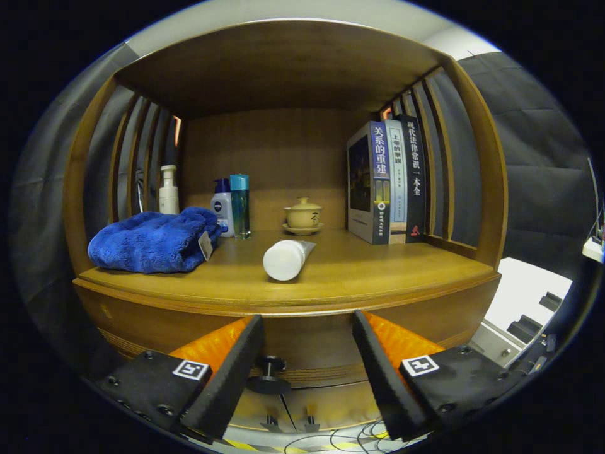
Between the white tube at <286, 258> and the drawer at <300, 353>, which is nearer the lens? Reply in plain English.
When the drawer at <300, 353> and the white tube at <286, 258> are compared by distance to the camera, the closer is the drawer.

Say which is nearer to the lens: the folded blue towel at <155, 241> or the lidded tea cup at <304, 216>. Reply in plain English.
From the camera's viewpoint, the closer of the folded blue towel at <155, 241> and the lidded tea cup at <304, 216> is the folded blue towel.

Depth estimate for the white pump bottle at <169, 190>, please. Measure in cm. Reply in plain English.
The estimated depth of the white pump bottle at <169, 190> from the camera is 38.7 cm.

